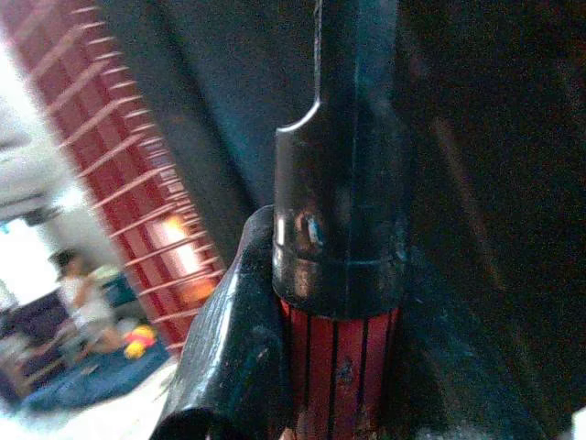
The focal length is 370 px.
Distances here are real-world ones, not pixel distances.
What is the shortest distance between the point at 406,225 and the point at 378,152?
1.3cm

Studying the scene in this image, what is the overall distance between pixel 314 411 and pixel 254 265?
0.090 feet

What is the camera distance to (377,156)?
0.056 metres

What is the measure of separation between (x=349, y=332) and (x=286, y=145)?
3.2cm

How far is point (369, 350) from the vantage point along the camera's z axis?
6.1 centimetres

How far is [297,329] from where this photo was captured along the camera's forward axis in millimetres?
62

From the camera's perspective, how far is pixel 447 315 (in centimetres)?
6.0

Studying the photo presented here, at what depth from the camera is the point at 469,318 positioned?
61 millimetres

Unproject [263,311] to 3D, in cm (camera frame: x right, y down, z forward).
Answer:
(-0.5, 1.4, 5.9)

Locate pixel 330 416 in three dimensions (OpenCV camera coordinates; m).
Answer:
(0.006, 0.034, 0.064)

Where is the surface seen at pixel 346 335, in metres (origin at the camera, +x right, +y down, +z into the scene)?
(0.008, 0.018, 0.060)

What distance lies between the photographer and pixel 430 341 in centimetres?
5.7

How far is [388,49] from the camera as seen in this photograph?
0.060 metres

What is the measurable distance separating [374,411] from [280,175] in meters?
0.043

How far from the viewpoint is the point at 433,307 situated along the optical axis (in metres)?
0.062

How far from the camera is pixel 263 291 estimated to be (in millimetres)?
63

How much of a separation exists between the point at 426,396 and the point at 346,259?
23 mm
